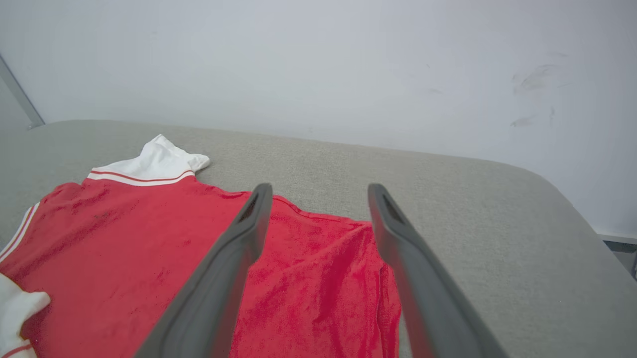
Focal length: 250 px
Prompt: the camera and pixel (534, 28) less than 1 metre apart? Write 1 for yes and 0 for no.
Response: 1

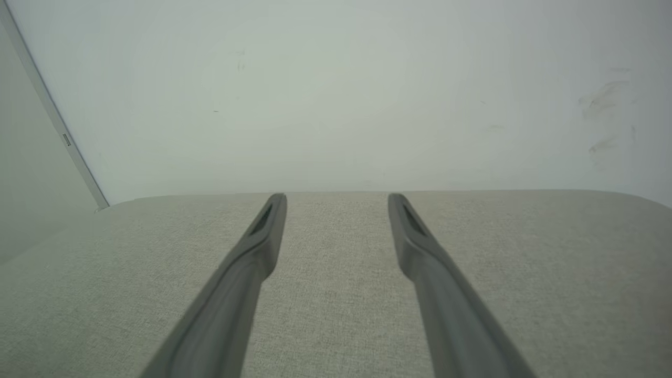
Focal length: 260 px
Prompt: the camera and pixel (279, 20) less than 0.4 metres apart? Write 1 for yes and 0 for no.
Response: 0

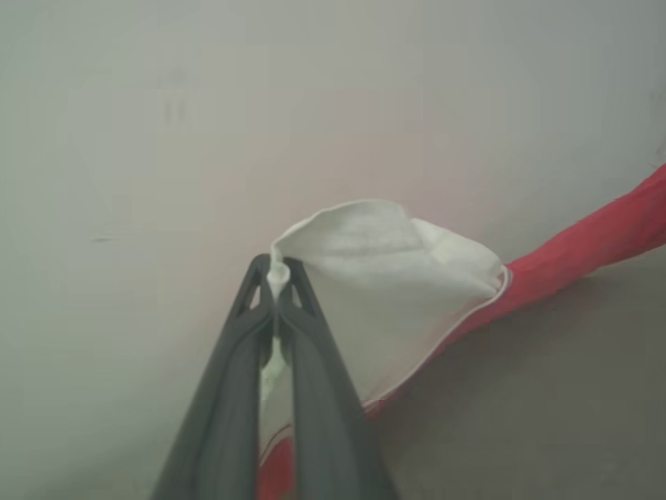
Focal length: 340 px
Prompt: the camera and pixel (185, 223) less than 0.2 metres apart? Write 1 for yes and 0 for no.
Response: 0

